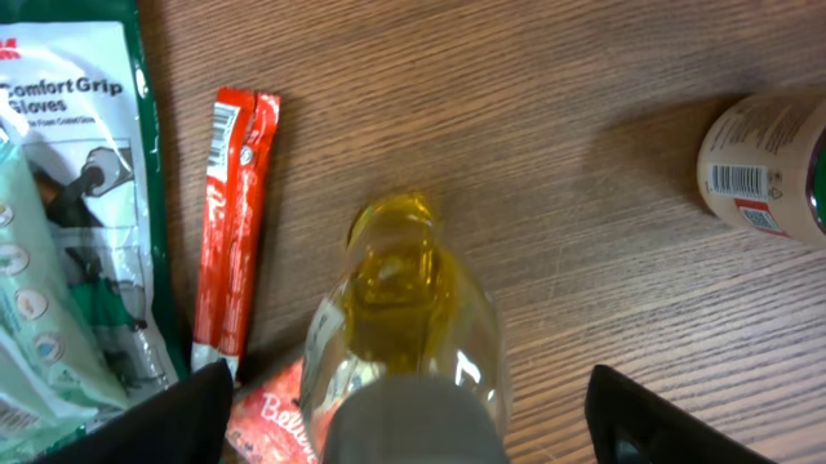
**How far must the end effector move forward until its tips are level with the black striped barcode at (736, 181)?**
4 in

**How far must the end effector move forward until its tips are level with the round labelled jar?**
4 in

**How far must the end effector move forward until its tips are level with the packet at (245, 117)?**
5 in

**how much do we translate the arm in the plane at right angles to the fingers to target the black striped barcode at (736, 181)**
right 6 in; up 1 in

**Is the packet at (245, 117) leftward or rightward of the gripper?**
left

